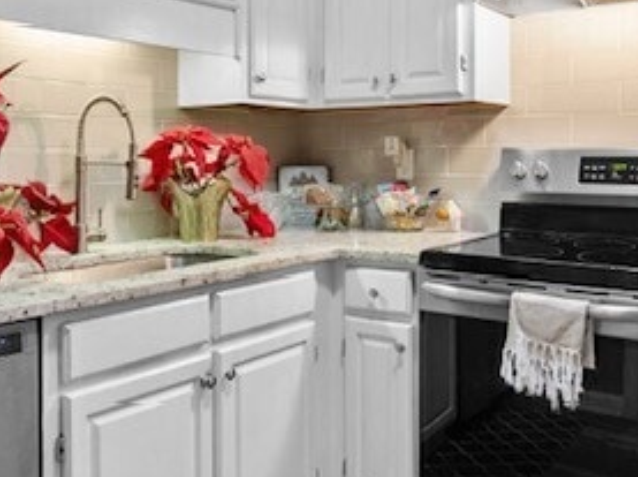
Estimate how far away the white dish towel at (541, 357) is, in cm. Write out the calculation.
Edge pixels: (552, 295), (552, 408)
Physical size ≈ 28.1 cm
Apparent size = 408 - 295 = 113 px
Focal length ≈ 780 px
Distance from the camera = focal length · physical size / apparent size = 780 · 28.1 / 113 = 194.0 cm
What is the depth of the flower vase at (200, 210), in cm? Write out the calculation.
Edge pixels: (206, 179), (205, 243)
Physical size ≈ 21.3 cm
Apparent size = √((206 - 205)² + (243 - 179)²) = 64 px
Distance from the camera = focal length · physical size / apparent size = 780 · 21.3 / 64 = 259.6 cm
